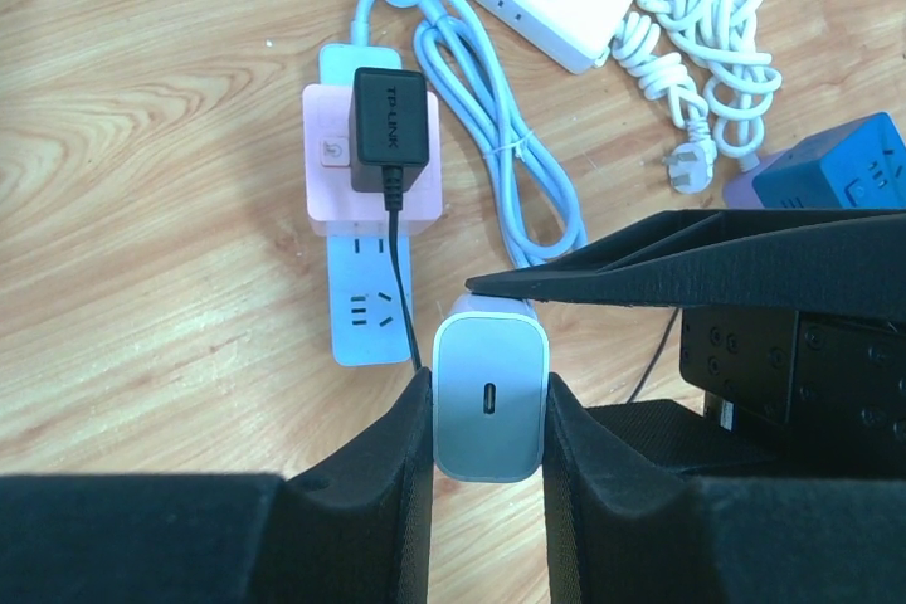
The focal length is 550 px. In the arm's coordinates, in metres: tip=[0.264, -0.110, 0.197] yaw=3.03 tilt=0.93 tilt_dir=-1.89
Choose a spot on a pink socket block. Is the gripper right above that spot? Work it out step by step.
Pink socket block: pixel (347, 213)
Where the gripper would land: (494, 375)
Error right in the picture ≈ -0.040 m
Error up in the picture ≈ 0.061 m
Picture right, in the arm's axes = (cos(yaw), sin(yaw)) = (cos(3.03), sin(3.03)) = (-0.994, 0.111)
Picture up, in the arm's axes = (-sin(yaw), cos(yaw)) = (-0.111, -0.994)
Move = error right · picture right + error up · picture up = -0.040 · (-0.994, 0.111) + 0.061 · (-0.111, -0.994) = (0.033, -0.065) m
Goal = tip + move = (0.264, -0.110) + (0.033, -0.065) = (0.297, -0.175) m
Distance to move = √(0.033² + (-0.065)²) = 0.073 m
Lined up (within 0.02 m)? 0.073 ≥ 0.02, so no
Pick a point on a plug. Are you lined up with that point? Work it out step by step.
Plug: pixel (388, 106)
Where the gripper would land: (494, 375)
Error right in the picture ≈ -0.027 m
Error up in the picture ≈ 0.091 m
Picture right, in the arm's axes = (cos(yaw), sin(yaw)) = (cos(3.03), sin(3.03)) = (-0.994, 0.111)
Picture up, in the arm's axes = (-sin(yaw), cos(yaw)) = (-0.111, -0.994)
Move = error right · picture right + error up · picture up = -0.027 · (-0.994, 0.111) + 0.091 · (-0.111, -0.994) = (0.017, -0.093) m
Goal = tip + move = (0.264, -0.110) + (0.017, -0.093) = (0.281, -0.203) m
Distance to move = √(0.017² + (-0.093)²) = 0.095 m
Lined up (within 0.02 m)? 0.095 ≥ 0.02, so no
